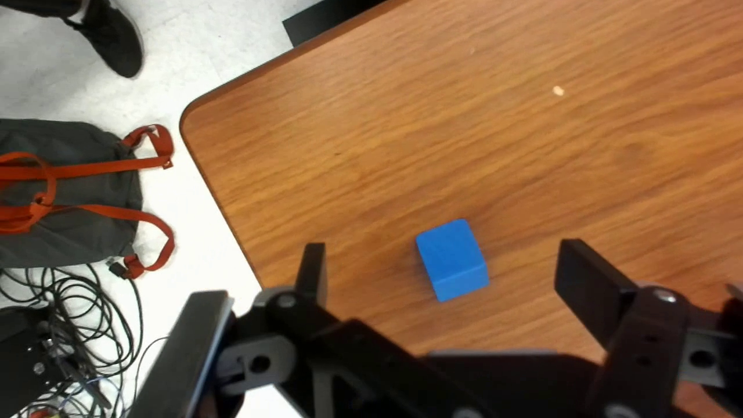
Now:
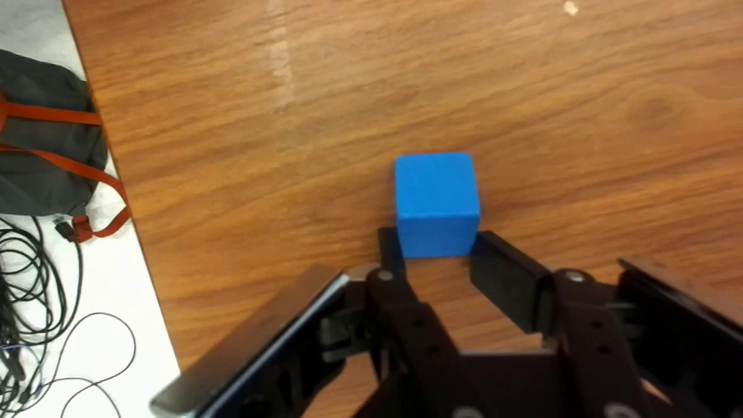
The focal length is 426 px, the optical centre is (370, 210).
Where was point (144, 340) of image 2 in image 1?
hidden
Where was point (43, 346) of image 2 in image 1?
[119, 375]
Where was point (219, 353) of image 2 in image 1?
on the gripper
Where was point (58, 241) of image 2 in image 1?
[113, 280]
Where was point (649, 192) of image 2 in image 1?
[638, 209]
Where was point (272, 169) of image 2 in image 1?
[360, 240]
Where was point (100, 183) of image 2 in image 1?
[140, 222]
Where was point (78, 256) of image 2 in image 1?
[134, 291]
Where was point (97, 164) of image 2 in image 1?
[135, 205]
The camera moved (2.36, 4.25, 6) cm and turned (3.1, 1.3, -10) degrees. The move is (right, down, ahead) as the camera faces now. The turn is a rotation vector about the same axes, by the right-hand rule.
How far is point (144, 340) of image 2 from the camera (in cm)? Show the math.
Same point in image 1: hidden, so can't triangulate
Estimated depth ~ 94.5 cm
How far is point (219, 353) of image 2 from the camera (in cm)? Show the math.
Same point in image 1: it moves with the camera, so can't triangulate
Estimated depth ~ 9.3 cm
